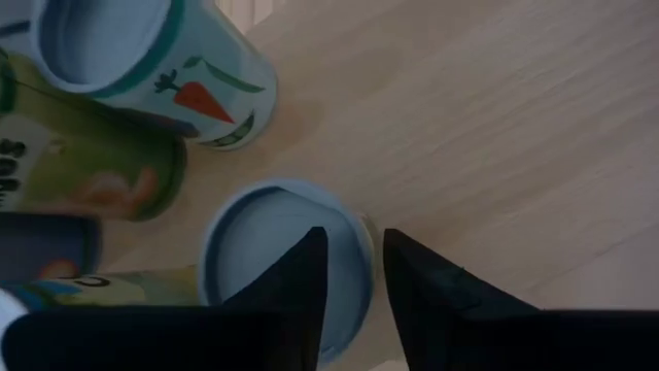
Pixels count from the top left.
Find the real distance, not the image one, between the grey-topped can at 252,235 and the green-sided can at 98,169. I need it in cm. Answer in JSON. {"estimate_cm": 8}
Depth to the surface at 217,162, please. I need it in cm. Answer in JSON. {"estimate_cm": 19}
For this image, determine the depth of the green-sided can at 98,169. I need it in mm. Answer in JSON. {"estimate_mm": 148}
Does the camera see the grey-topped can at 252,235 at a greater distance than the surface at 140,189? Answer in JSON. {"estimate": false}
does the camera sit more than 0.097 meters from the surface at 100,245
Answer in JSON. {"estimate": true}
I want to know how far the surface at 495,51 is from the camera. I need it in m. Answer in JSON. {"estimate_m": 0.16}
